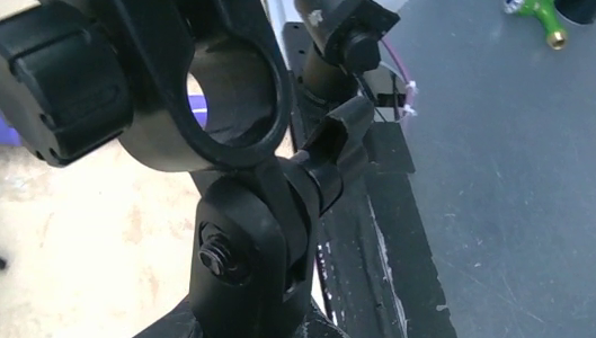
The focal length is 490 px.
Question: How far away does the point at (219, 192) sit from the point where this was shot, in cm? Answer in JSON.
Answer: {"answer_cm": 8.2}

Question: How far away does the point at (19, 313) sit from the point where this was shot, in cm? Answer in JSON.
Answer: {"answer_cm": 36.1}

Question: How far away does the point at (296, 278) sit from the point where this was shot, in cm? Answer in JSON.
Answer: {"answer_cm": 8.9}

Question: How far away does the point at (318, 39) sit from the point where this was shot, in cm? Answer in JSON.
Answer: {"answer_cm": 44.5}

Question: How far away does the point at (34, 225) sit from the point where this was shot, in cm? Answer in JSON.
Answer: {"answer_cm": 40.1}

